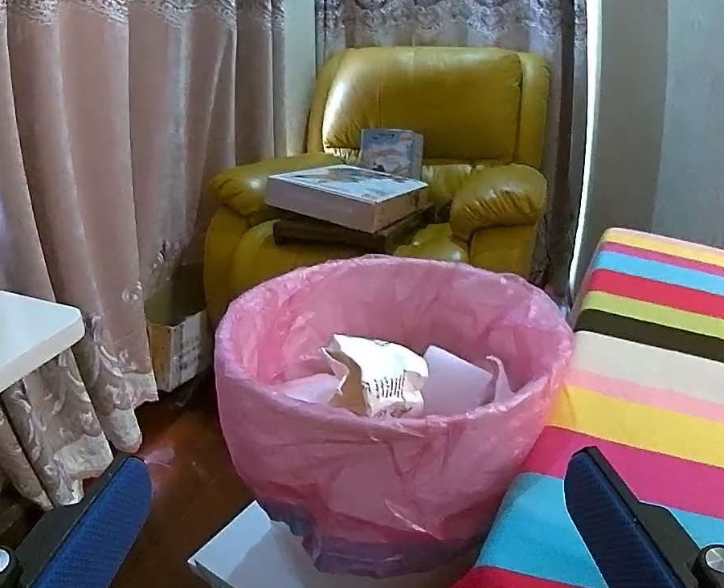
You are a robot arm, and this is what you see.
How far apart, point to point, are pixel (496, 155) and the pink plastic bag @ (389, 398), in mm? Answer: 1381 millimetres
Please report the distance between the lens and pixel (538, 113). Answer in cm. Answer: 152.1 centimetres
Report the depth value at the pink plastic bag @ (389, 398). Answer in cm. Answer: 33.4 centimetres
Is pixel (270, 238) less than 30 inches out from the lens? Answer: no
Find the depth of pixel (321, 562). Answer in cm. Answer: 25.2 centimetres
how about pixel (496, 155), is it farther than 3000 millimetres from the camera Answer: no
